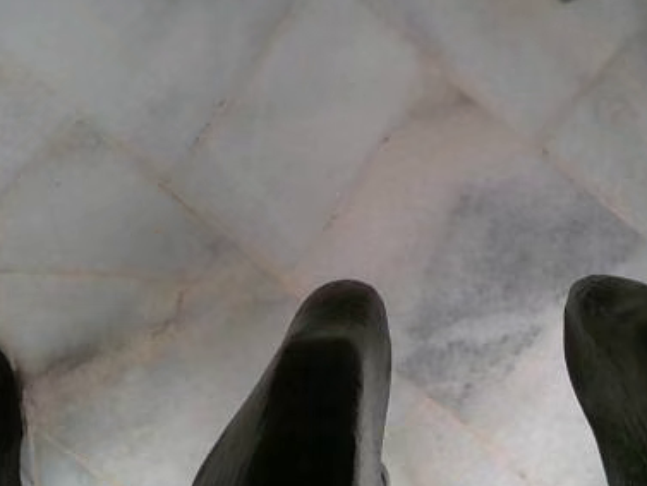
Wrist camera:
**How far back from the lens is pixel (376, 325) (centimetres)?**
8.8

**Range to the grey marble floor @ (424, 143) (centimetres)?**
66.0

**I'd like the distance from the camera to pixel (586, 299). Give it in centimetres.**
9.3

**the depth at pixel (64, 42) (centimetres)?**
69.6

